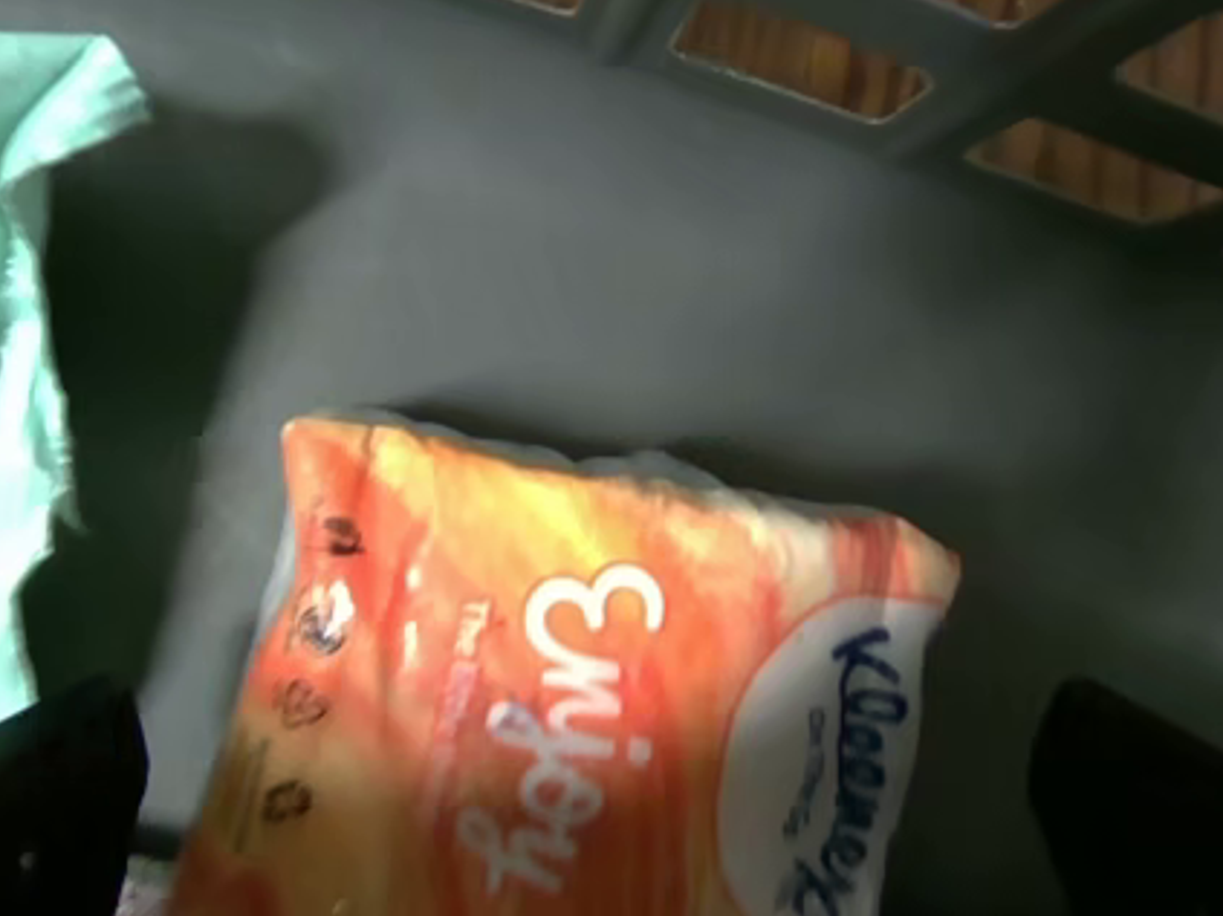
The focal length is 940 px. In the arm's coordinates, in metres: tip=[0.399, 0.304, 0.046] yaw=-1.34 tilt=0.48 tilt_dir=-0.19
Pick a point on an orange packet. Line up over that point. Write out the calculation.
Orange packet: at (576, 723)
Going straight down, the gripper lands at: (570, 734)
Offset right in the image ≈ -0.001 m
Offset up in the image ≈ 0.003 m
Image right, in the arm's axes = (cos(yaw), sin(yaw)) = (cos(-1.34), sin(-1.34)) = (0.229, -0.973)
Image up, in the arm's axes = (-sin(yaw), cos(yaw)) = (0.973, 0.229)
Move = offset right × image right + offset up × image up = -0.001 × (0.229, -0.973) + 0.003 × (0.973, 0.229) = (0.003, 0.002) m
Target = tip + move = (0.399, 0.304) + (0.003, 0.002) = (0.402, 0.306) m
Distance to move = √(0.003² + 0.002²) = 0.004 m
Lined up before the move (within 0.02 m)? 0.004 < 0.02, so yes
